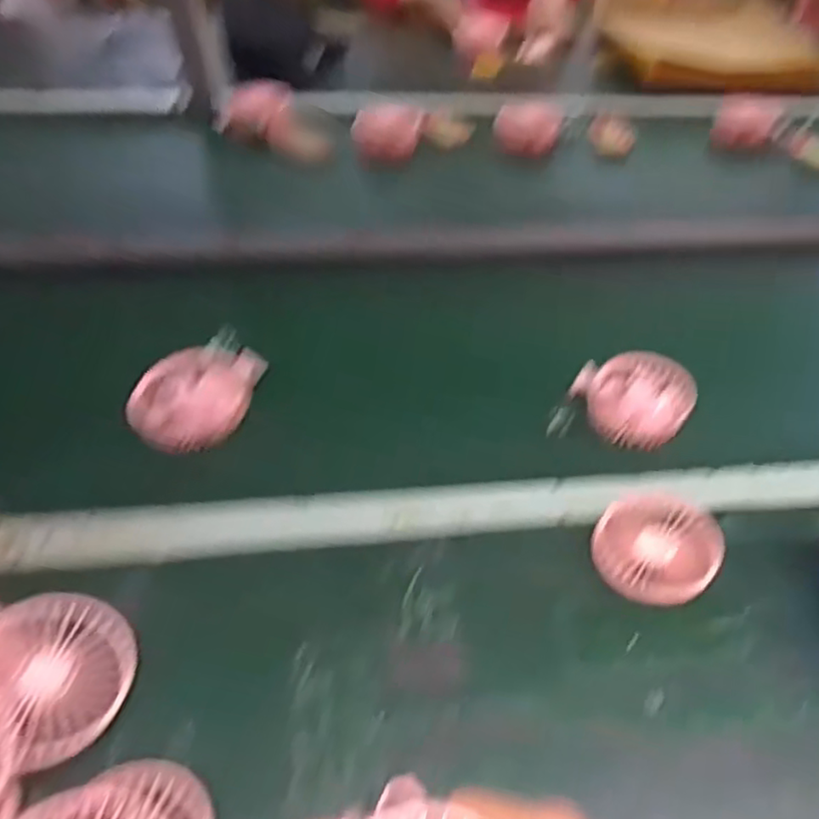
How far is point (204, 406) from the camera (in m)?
0.575
